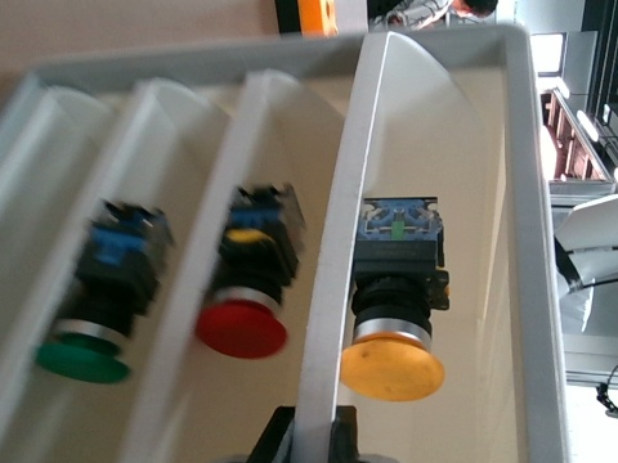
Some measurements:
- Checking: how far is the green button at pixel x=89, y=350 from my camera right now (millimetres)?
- 205mm
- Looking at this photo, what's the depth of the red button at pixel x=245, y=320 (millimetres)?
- 200mm
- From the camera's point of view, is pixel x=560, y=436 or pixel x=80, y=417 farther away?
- Pixel x=80, y=417
